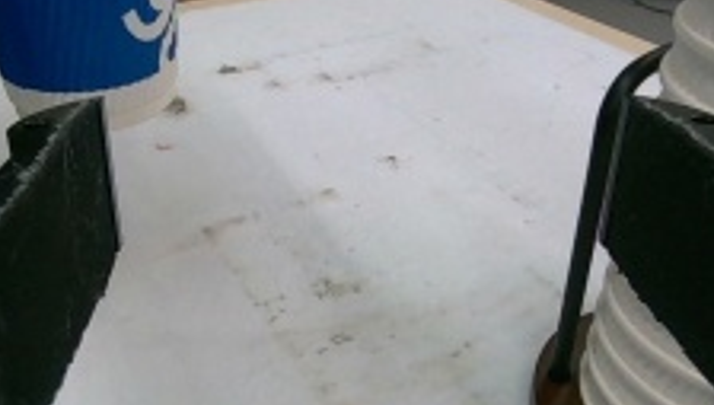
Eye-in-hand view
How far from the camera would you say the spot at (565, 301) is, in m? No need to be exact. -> The camera is 0.24 m from the spot at (565, 301).
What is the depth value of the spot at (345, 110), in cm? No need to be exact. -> It's about 45 cm away.
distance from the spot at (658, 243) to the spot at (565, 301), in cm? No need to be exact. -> About 14 cm.
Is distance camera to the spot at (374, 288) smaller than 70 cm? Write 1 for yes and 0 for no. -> 1
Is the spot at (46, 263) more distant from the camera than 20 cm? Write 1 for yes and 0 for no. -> 0
